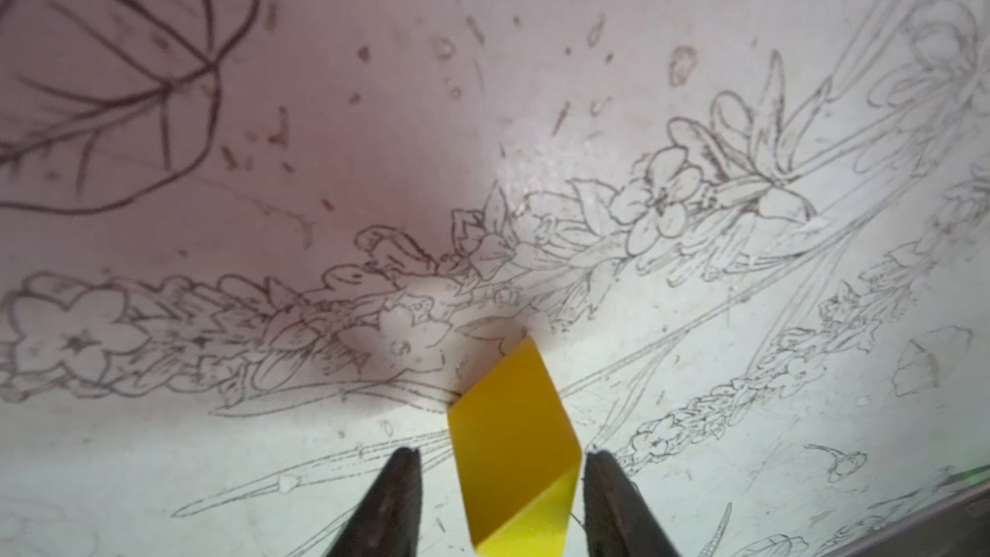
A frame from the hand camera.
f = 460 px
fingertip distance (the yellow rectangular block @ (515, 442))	0.8 cm
